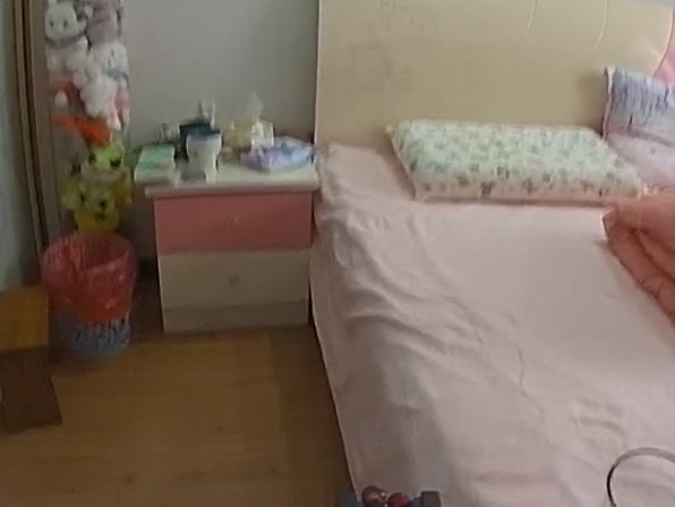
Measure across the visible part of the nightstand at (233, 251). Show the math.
Physical size ≈ 47.1 cm
Edge pixels: (229, 164), (238, 328)
Apparent size = √((238 - 229)² + (328 - 164)²) = 164 px
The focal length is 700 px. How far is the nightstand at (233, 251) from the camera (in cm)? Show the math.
Depth = focal length · physical size / apparent size = 700 · 47.1 / 164 = 201.0 cm
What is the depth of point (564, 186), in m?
1.77
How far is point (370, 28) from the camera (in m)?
1.90
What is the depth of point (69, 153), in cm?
182.3
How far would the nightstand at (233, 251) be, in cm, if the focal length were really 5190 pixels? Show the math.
Depth = focal length · physical size / apparent size = 5190 · 47.1 / 164 = 1490.5 cm
